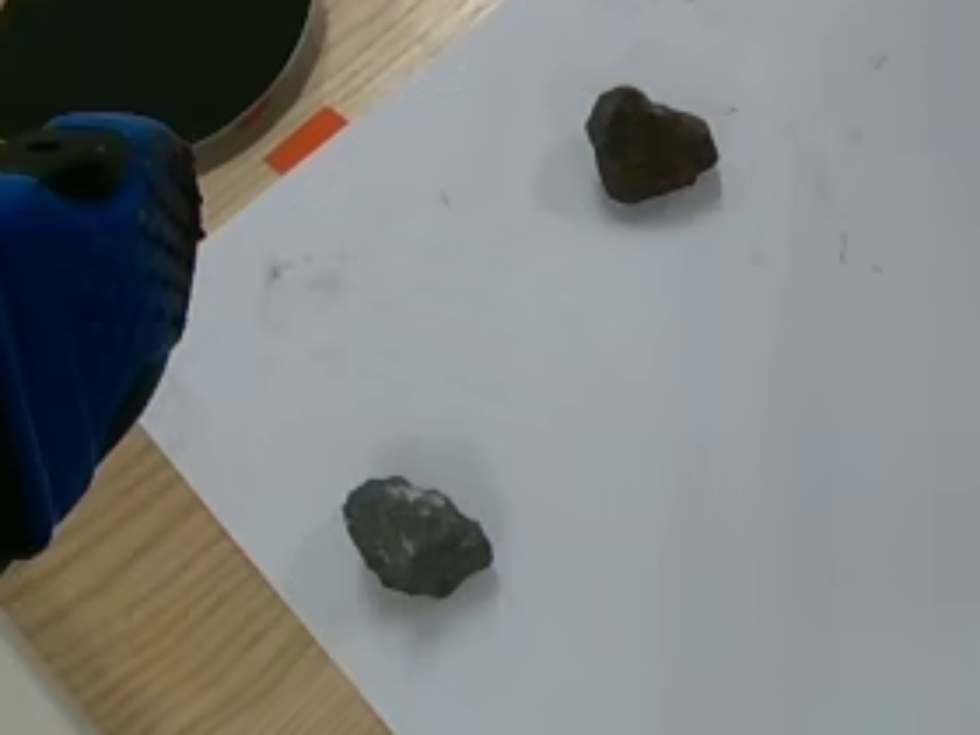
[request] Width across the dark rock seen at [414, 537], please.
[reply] 2.0 cm
